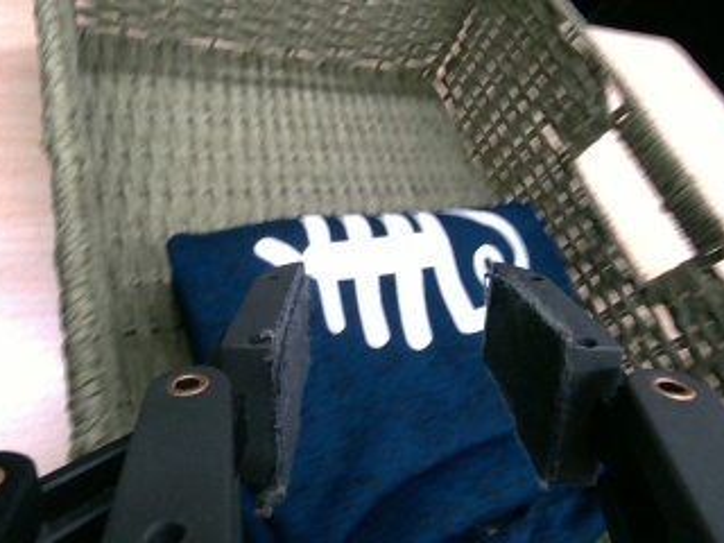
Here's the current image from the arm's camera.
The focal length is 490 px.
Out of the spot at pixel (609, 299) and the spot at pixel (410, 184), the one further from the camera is the spot at pixel (410, 184).
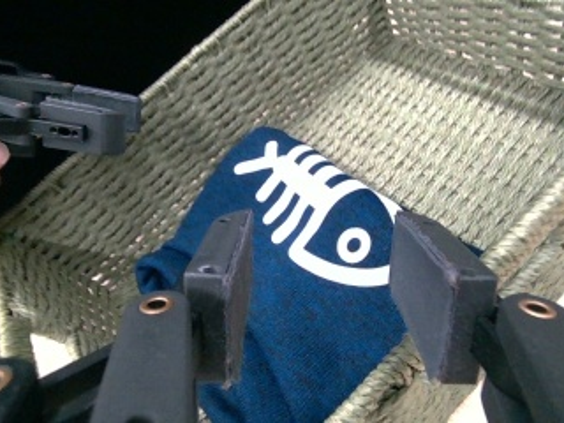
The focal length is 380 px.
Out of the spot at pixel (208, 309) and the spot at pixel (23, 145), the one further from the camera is the spot at pixel (23, 145).
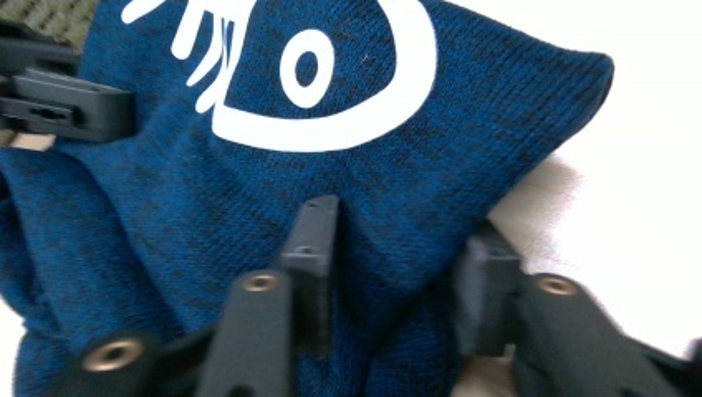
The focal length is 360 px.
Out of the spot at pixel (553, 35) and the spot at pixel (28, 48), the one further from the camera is the spot at pixel (28, 48).
